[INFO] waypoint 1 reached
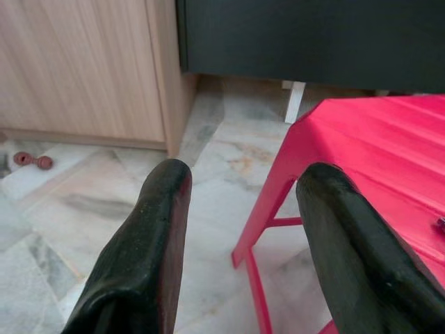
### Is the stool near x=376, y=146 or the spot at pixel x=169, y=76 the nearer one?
The stool near x=376, y=146

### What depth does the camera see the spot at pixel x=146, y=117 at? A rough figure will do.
Approx. 0.73 metres

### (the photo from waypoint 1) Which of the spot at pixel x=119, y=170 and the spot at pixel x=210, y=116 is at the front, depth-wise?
The spot at pixel x=119, y=170

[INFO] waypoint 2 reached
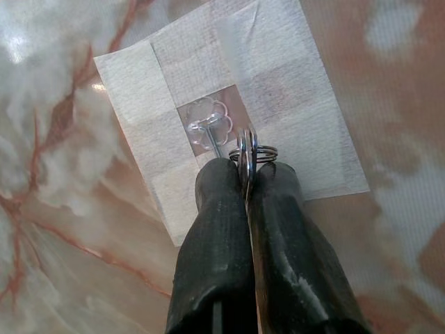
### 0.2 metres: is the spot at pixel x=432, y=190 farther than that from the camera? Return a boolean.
False

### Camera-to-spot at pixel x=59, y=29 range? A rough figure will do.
Approx. 0.14 metres

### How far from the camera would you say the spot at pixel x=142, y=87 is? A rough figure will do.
Approx. 0.13 metres

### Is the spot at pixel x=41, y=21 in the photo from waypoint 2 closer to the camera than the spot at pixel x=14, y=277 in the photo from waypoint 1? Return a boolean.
True

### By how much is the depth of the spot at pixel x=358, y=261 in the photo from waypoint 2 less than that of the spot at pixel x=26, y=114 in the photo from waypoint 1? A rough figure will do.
0.64 metres

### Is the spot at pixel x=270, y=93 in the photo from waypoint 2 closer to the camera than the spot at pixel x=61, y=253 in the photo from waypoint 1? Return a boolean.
True

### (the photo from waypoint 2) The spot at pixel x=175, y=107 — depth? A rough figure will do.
Approx. 0.13 metres

